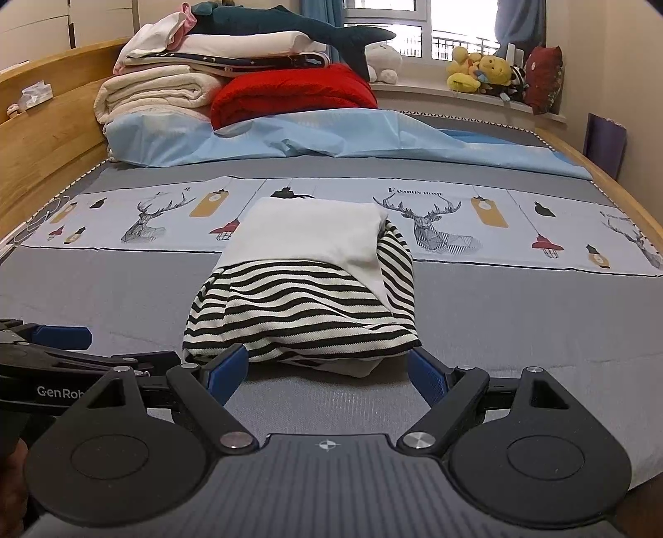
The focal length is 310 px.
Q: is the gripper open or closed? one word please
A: open
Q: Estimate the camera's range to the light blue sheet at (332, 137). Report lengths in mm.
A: 846 mm
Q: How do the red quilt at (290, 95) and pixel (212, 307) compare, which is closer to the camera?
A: pixel (212, 307)
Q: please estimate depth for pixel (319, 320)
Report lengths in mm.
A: 289 mm
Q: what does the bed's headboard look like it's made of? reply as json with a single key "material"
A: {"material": "wood"}
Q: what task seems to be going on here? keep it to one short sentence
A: the gripper seems to be folding or handling a striped piece of clothing on a bed.
